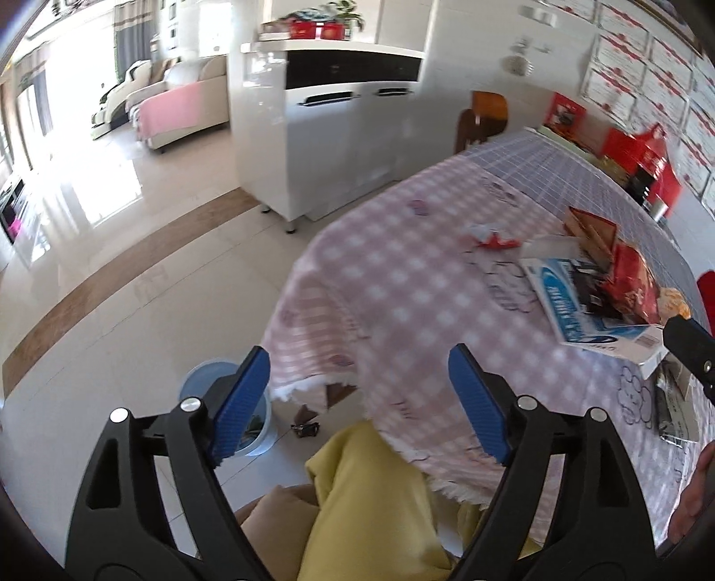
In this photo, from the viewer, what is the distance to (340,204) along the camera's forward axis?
1449 millimetres

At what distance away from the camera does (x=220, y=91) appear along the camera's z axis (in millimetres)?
1878

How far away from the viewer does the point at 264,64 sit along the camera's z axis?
0.760 m

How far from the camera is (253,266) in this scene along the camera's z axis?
1.131 meters

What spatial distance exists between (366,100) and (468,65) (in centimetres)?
61.1

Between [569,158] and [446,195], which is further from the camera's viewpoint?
[569,158]

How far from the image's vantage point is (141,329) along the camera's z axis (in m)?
0.841

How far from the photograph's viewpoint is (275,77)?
0.766 metres

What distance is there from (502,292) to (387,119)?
134.3cm

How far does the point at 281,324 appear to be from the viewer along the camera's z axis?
259 mm

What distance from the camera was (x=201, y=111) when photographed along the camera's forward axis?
187.1 centimetres

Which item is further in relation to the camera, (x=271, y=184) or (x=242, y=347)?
(x=271, y=184)

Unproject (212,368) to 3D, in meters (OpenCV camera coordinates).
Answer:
(-0.367, 0.232, 0.591)

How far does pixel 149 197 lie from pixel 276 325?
6.168 feet

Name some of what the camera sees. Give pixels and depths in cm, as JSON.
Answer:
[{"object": "small red-and-white wrapper", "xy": [492, 239], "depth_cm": 25.1}, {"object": "blue bin", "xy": [264, 429], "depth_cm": 50.5}]

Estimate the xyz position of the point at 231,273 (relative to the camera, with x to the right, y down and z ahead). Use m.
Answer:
(-0.546, -0.011, 1.092)

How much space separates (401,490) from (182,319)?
100.0cm

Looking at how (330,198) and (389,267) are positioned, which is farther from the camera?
(330,198)
